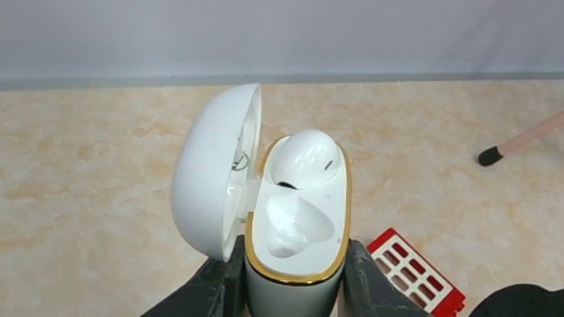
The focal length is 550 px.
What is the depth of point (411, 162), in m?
0.65
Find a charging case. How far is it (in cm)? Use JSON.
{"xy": [232, 202], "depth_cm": 11.5}
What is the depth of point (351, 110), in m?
0.68
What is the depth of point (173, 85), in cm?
64.7
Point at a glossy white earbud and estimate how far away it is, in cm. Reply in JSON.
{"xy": [307, 164], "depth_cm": 13.1}
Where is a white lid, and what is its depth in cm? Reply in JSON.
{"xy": [213, 169], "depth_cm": 11.0}
